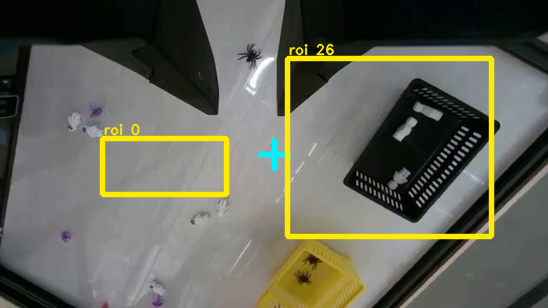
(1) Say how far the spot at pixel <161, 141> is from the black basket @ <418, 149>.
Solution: Approximately 39.2 centimetres.
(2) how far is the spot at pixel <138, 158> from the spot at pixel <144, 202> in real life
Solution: Approximately 8.5 centimetres.
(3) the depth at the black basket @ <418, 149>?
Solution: Approximately 37.8 centimetres.
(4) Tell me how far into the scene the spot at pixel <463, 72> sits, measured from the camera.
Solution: Approximately 34.7 centimetres.
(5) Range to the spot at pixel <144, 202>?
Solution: Approximately 50.0 centimetres.
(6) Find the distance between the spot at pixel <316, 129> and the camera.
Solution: Approximately 40.3 centimetres.
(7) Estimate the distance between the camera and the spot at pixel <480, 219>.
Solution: Approximately 39.0 centimetres.
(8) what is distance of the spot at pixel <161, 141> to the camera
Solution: Approximately 45.5 centimetres.
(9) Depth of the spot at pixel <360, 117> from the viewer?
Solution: Approximately 38.7 centimetres.
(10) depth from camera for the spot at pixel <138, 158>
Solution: Approximately 47.3 centimetres.
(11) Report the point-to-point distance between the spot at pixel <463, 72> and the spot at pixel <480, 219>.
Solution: Approximately 20.9 centimetres.
